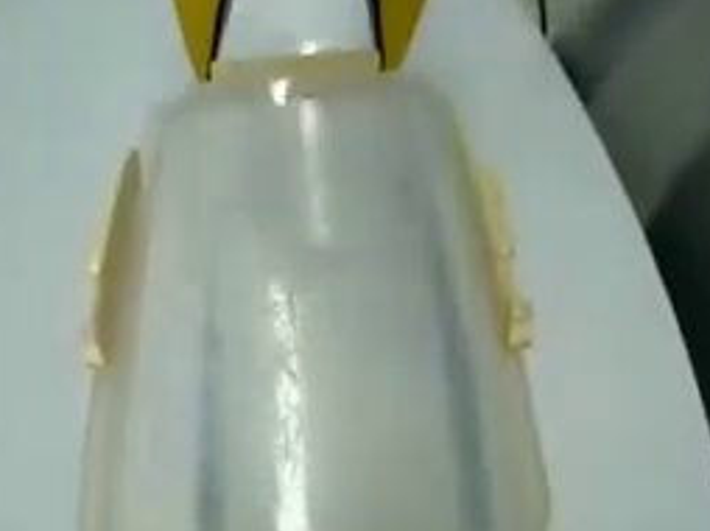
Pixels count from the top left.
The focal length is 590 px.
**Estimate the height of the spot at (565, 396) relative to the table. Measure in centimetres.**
0.0

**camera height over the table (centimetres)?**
23.0

